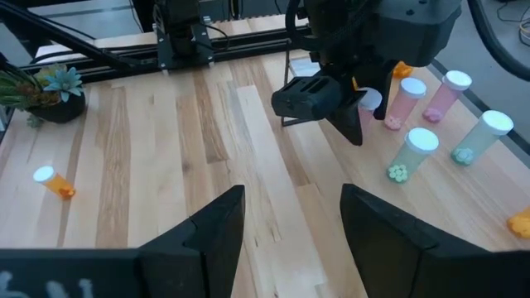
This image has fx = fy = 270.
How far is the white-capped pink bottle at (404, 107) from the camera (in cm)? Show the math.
Actual size ≈ 6.4 cm
Edge pixels: (395, 130), (417, 78)
Size in the image = √((417 - 395)² + (130 - 78)²) = 56 px
Distance from the camera = focal length · actual size / size in the image = 270 · 6.4 / 56 = 30.9 cm
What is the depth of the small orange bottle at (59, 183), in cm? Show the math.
Actual size ≈ 6.2 cm
Edge pixels: (37, 170), (74, 193)
Size in the image = √((74 - 37)² + (193 - 170)²) = 44 px
Distance from the camera = focal length · actual size / size in the image = 270 · 6.2 / 44 = 38.0 cm
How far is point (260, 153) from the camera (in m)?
0.486
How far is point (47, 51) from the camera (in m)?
0.652
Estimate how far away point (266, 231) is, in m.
0.401
